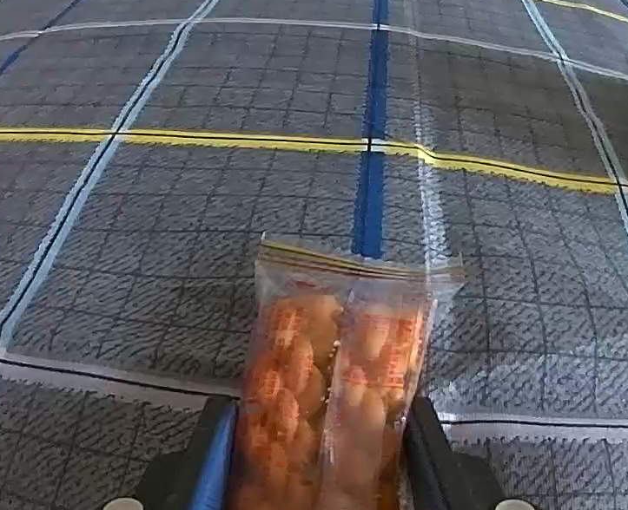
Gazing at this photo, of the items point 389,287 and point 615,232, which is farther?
point 615,232

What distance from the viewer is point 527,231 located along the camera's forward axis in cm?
17.1

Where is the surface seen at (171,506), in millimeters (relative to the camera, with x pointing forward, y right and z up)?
(76, -23, -40)

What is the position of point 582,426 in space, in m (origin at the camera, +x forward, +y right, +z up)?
(0.121, 0.070, -0.044)

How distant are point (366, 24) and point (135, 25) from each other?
0.13 m

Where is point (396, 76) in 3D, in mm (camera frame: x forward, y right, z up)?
(236, 38, 83)

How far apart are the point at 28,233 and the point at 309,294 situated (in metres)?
0.11

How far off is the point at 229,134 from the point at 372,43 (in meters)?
0.10

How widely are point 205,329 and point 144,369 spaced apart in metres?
0.02

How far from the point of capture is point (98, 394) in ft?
0.43

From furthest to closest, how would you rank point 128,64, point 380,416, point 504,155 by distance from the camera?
point 128,64 > point 504,155 > point 380,416

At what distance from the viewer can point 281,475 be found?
0.10 metres

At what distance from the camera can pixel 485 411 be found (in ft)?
0.41

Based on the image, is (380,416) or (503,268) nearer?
(380,416)

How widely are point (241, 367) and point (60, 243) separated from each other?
3.17 inches

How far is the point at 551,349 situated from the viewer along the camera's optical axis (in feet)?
0.45

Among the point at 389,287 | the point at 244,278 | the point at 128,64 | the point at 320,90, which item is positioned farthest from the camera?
the point at 128,64

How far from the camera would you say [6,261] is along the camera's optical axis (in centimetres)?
16.1

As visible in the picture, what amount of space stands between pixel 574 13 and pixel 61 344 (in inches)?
14.53

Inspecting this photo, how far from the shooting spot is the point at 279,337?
122 millimetres

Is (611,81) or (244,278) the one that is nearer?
(244,278)

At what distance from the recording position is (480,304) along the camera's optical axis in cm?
14.9

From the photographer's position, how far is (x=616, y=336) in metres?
0.14
